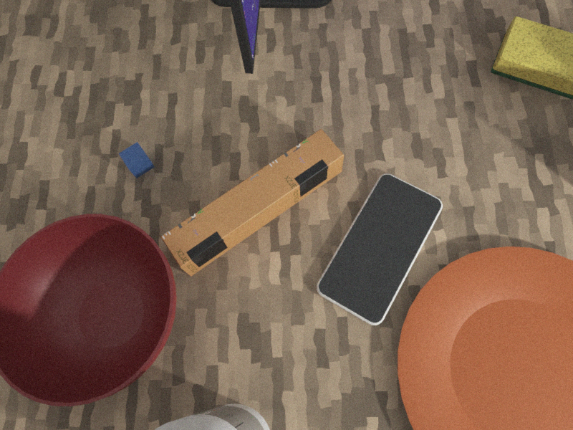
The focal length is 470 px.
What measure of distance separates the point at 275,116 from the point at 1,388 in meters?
0.420

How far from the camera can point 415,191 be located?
0.524 metres

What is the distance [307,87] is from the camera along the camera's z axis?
0.586 meters

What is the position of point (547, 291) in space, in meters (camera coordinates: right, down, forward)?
(0.267, 0.078, 0.481)

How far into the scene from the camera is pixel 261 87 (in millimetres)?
590

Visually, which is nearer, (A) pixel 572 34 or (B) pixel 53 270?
(B) pixel 53 270

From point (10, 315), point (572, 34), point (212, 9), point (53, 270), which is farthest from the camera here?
point (212, 9)

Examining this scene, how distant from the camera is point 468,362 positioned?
1.531 ft

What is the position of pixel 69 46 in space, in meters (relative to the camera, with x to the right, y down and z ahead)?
(-0.289, -0.225, 0.626)

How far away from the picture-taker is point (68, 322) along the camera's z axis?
0.498 m

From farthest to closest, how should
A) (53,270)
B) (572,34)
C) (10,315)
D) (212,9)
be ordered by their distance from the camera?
(212,9), (572,34), (53,270), (10,315)

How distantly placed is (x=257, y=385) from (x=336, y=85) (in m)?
0.362

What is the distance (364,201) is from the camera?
525 millimetres

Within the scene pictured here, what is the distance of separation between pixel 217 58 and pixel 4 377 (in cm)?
42.6

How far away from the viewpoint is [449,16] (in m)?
0.610

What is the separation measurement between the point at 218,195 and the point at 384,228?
0.192 metres

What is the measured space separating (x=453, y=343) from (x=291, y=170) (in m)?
0.242

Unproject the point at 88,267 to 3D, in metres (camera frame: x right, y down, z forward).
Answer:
(-0.215, 0.057, 0.509)

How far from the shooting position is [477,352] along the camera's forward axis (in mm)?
469

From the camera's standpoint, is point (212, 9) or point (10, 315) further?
point (212, 9)

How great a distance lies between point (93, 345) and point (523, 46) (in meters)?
0.588

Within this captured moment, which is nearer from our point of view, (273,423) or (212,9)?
(273,423)

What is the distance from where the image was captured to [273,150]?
22.02 inches
